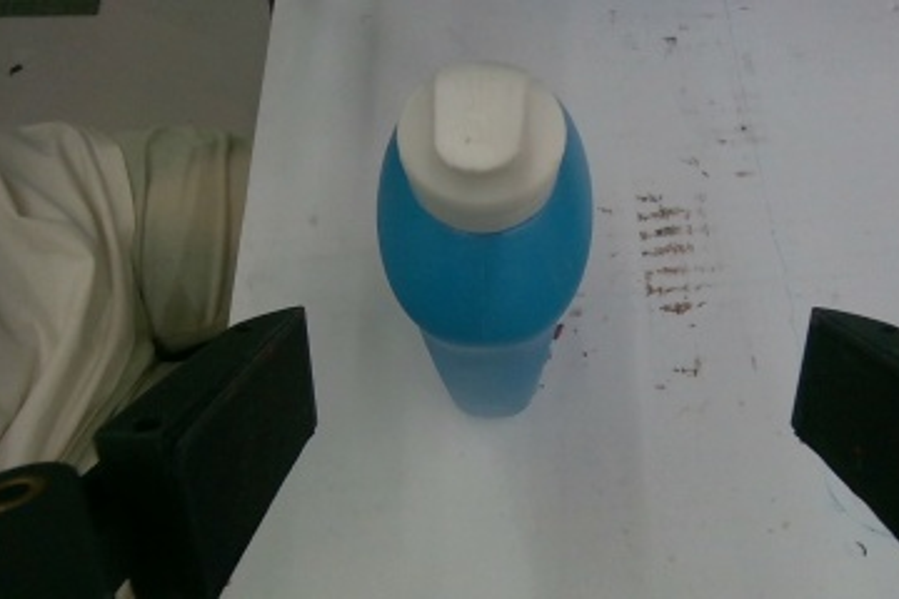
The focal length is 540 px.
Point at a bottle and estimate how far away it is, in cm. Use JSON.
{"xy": [485, 208], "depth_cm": 10.2}
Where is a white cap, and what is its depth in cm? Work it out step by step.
Location: (480, 121)
Opposite edges: (481, 63), (481, 230)
Size in pixels = 230 − 63 = 167 px
True size ≈ 3.1 cm
Depth = focal length × true size / size in pixels = 540 × 3.1 / 167 = 10.0 cm
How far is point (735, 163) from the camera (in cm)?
32.2
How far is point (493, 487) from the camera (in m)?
0.26
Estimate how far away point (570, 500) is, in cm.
26.0
